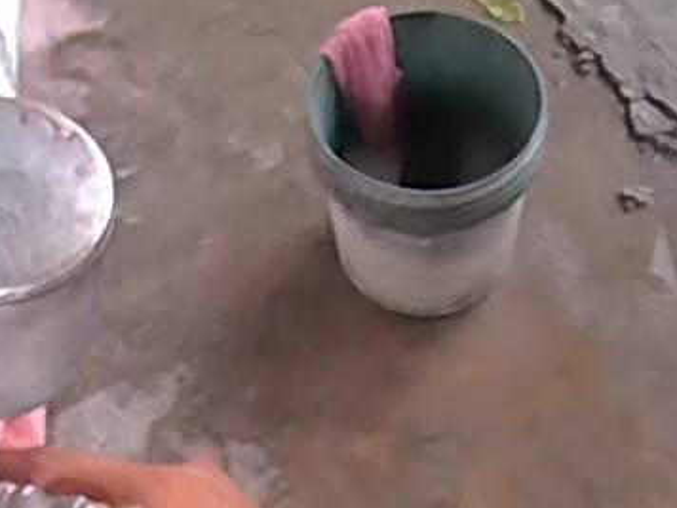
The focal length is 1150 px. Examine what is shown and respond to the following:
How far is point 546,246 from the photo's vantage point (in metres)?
1.724

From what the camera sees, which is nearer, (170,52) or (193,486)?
(193,486)

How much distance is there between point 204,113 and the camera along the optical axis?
76.88 inches

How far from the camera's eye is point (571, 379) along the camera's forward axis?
63.86 inches

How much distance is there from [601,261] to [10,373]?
1422mm

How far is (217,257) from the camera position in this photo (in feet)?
5.780

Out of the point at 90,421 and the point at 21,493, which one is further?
the point at 90,421

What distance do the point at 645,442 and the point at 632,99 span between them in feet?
2.088

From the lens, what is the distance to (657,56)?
1.989 metres

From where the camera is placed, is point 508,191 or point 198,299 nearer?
point 508,191

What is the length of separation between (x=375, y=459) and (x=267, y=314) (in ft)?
1.051

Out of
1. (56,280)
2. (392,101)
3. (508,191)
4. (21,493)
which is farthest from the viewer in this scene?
(392,101)

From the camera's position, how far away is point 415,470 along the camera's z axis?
1.531 m

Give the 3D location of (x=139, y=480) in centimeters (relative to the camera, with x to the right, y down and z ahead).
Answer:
(-7.0, 8.0, 41.1)

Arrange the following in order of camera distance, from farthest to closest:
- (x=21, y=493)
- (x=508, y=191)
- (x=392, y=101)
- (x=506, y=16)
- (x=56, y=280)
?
(x=506, y=16), (x=392, y=101), (x=508, y=191), (x=21, y=493), (x=56, y=280)

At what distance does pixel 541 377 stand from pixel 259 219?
0.500 meters

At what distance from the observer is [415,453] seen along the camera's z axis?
154.3cm

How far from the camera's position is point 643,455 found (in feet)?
5.142

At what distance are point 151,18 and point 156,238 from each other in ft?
1.797

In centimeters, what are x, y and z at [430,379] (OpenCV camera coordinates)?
(12.9, 17.5, 160.0)

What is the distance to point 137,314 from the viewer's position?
5.671 feet

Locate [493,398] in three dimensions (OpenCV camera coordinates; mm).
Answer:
(216, 202, 1596)

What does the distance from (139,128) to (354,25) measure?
415 mm
